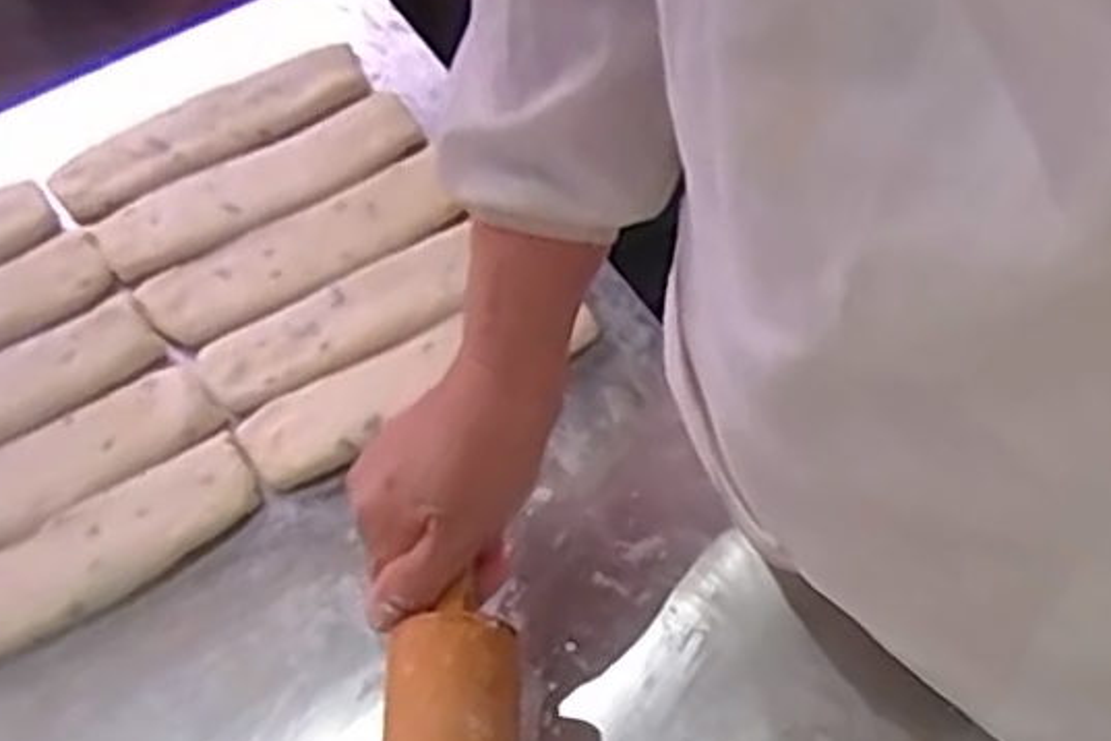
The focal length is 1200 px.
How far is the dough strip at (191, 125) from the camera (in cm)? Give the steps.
Endpoints: (55, 198), (359, 61)
Physical span: about 19.1 cm
Apparent span = sqrt((359 - 55)^2 + (198 - 61)^2) = 333 px
Distance = focal length * physical span / apparent span = 1200 * 19.1 / 333 = 68.8 cm
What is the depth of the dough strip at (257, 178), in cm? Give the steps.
Endpoints: (104, 258), (411, 116)
Physical span: about 19.0 cm
Apparent span = sqrt((411 - 104)^2 + (258 - 116)^2) = 338 px
Distance = focal length * physical span / apparent span = 1200 * 19.0 / 338 = 67.5 cm
